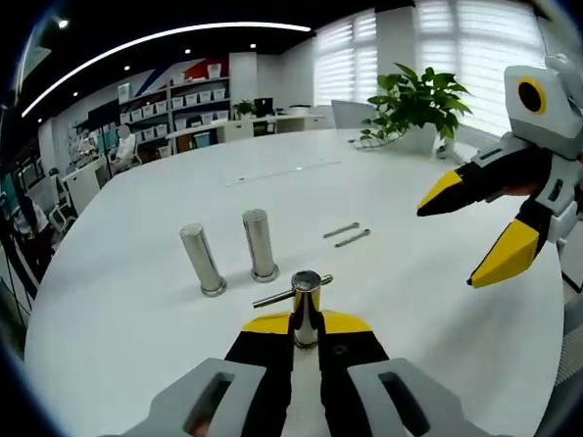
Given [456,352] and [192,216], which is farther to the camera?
[192,216]

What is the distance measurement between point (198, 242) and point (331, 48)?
4320mm

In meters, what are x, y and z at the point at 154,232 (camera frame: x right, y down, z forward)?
(-0.208, 0.021, 0.264)

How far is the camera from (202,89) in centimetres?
386.9

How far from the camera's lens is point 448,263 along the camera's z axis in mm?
180

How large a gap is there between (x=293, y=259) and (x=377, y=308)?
0.319ft

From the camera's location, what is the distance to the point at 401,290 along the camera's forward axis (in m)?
0.161

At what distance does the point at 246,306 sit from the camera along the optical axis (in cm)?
16.1

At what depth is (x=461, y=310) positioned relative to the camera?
0.127 metres

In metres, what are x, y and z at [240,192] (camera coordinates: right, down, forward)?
(-0.093, -0.047, 0.368)

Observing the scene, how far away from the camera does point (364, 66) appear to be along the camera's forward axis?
8.093 feet

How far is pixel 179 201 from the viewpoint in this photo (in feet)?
1.165

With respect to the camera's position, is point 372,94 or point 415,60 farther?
point 372,94

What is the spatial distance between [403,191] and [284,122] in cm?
347.0

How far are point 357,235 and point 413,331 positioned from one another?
0.134 meters

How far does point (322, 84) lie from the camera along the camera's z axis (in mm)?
3464

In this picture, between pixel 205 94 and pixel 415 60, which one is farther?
pixel 205 94
